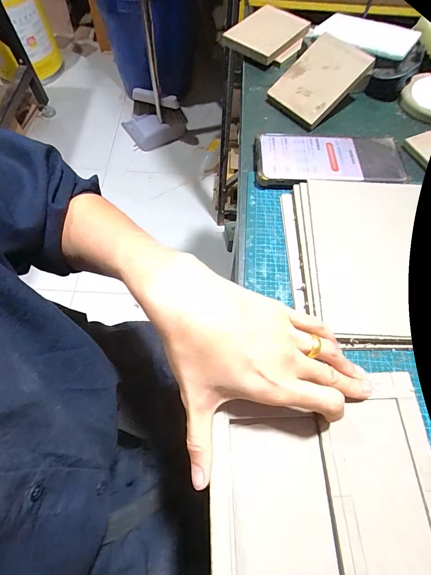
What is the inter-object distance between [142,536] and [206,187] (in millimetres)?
1231

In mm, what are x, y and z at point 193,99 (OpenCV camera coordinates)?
(-104, -908, 1446)

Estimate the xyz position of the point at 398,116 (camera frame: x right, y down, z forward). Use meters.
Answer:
(0.236, -0.221, 0.387)

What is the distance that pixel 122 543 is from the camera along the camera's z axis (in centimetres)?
33.5

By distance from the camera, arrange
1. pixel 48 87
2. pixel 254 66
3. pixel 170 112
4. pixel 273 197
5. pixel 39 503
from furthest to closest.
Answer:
pixel 48 87 → pixel 170 112 → pixel 254 66 → pixel 273 197 → pixel 39 503

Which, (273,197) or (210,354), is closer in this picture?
(210,354)

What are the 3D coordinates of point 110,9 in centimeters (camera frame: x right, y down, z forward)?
(-47.3, -125.5, 135.3)

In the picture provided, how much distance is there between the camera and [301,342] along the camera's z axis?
21.5 centimetres

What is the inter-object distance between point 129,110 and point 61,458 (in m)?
1.62

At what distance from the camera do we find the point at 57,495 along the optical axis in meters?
0.24

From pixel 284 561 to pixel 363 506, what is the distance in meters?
0.07

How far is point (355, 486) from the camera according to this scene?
0.22m

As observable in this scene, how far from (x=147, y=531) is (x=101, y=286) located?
88.9cm

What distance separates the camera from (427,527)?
20.8cm

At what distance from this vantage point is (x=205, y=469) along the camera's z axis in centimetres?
20.2

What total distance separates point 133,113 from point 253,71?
1.25m

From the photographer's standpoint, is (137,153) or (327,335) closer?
(327,335)

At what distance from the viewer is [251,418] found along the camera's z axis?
0.767ft

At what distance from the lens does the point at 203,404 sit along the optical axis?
8.05 inches

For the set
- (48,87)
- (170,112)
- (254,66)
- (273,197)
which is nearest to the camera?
(273,197)

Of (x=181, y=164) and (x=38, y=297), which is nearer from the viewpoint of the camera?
(x=38, y=297)

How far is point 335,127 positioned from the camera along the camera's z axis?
37.4 centimetres

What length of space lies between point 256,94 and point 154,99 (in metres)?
1.12
